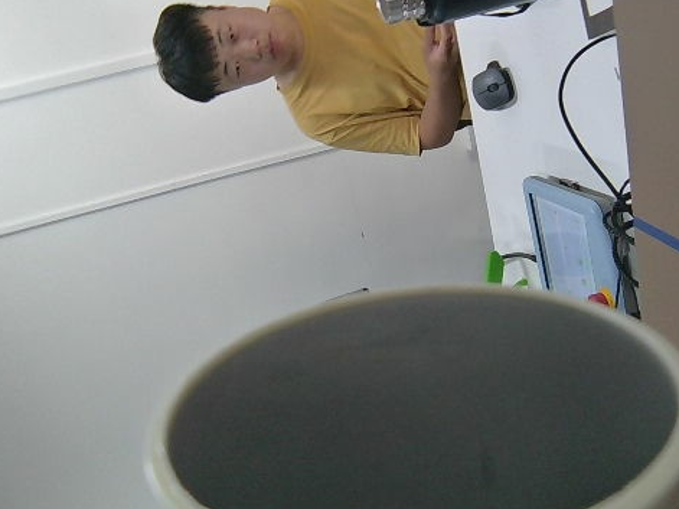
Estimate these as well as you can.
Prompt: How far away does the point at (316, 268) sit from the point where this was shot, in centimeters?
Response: I'd say 253.7 cm.

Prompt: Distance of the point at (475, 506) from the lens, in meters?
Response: Approximately 0.142 m.

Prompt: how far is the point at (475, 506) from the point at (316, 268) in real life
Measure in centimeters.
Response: That's roughly 239.7 cm.

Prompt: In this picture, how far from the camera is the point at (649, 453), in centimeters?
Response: Maybe 12.2 cm.

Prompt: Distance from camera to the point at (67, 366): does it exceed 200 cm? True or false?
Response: true

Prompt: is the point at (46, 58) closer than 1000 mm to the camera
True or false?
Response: false

